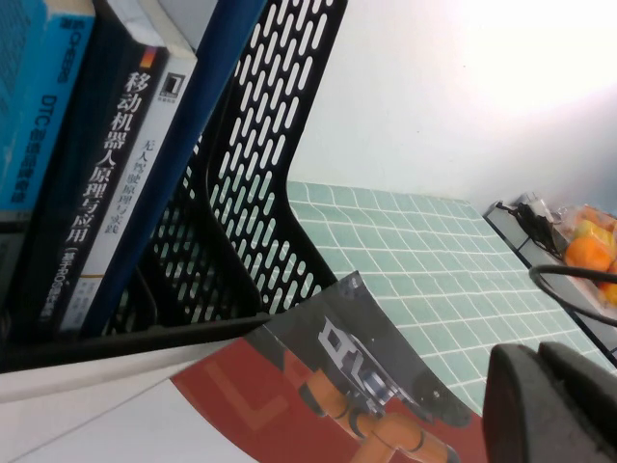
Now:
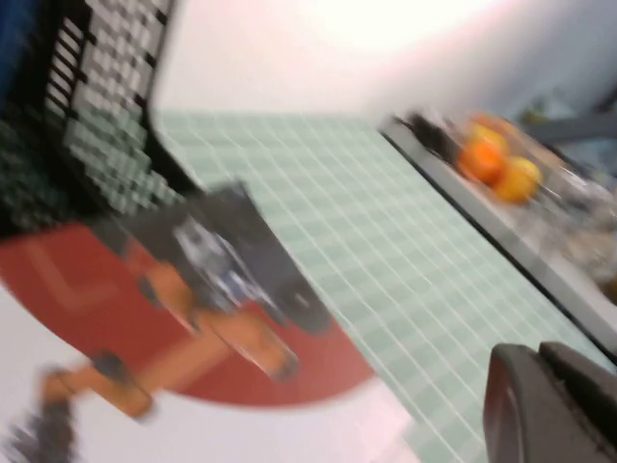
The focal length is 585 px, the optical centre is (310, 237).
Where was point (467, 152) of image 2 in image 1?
[575, 249]
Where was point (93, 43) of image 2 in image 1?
[242, 120]
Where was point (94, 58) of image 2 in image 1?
[242, 133]
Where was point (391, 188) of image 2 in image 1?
[495, 276]
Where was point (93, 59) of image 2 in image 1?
[241, 134]
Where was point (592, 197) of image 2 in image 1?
out of view
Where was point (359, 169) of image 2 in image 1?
[463, 254]
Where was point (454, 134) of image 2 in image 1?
[562, 227]
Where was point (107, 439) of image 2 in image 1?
out of view
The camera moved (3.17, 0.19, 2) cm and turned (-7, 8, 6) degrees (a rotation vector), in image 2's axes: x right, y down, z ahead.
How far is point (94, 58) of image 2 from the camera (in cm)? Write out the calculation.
Match in image 1: (242, 133)
Lens distortion: small
Without the rotation = (242, 133) rotated by (7, -8, -6) degrees = (139, 66)
Disparity in x = 139 − 94 = 45 px
Pixels from centre = 139 − 310 = -171 px
Depth = (focal length × move right − pixels from centre × move ahead) ÷ disparity = (585 × 3.17 − (-171) × 2) ÷ 45 = (1854.45 − (-342)) ÷ 45 = 2196.45 ÷ 45 = 48.8 cm
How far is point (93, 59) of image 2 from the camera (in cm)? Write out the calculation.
Match in image 1: (241, 134)
Lens distortion: small
Without the rotation = (241, 134) rotated by (7, -8, -6) degrees = (138, 67)
Disparity in x = 138 − 93 = 45 px
Pixels from centre = 138 − 310 = -172 px
Depth = (focal length × move right − pixels from centre × move ahead) ÷ disparity = (585 × 3.17 − (-172) × 2) ÷ 45 = (1854.45 − (-344)) ÷ 45 = 2198.45 ÷ 45 = 48.9 cm
